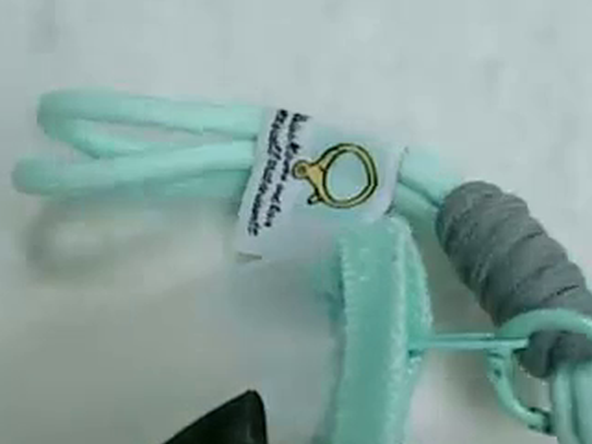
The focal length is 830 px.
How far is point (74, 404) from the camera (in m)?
0.177
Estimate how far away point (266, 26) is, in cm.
18.2
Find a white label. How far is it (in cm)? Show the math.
Pixel: (323, 179)
Endpoints: (250, 177), (381, 213)
Size in pixels = sqrt((381 - 250)**2 + (213 - 177)**2) = 136 px
Physical size ~ 2.9 cm
Depth = focal length * physical size / size in pixels = 830 * 2.9 / 136 = 17.7 cm
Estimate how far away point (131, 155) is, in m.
0.174
